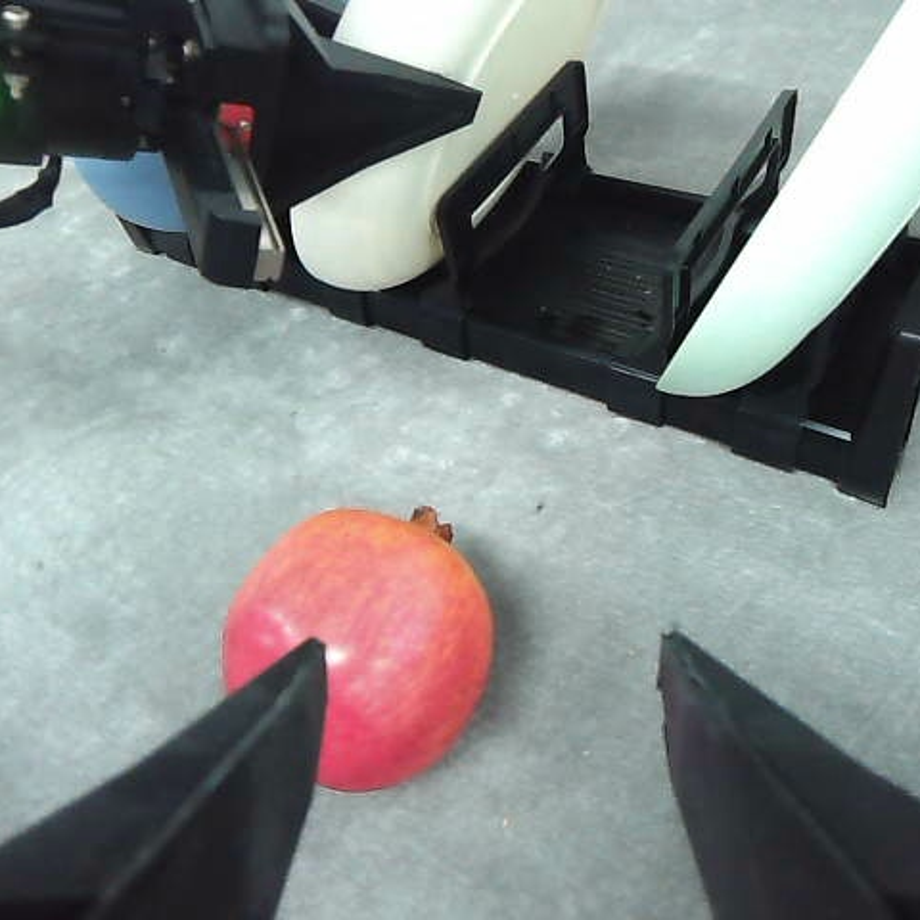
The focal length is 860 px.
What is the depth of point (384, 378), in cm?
37.9
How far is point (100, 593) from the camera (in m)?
0.336
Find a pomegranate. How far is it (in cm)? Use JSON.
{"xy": [378, 585], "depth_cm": 23.2}
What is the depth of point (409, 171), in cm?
29.2
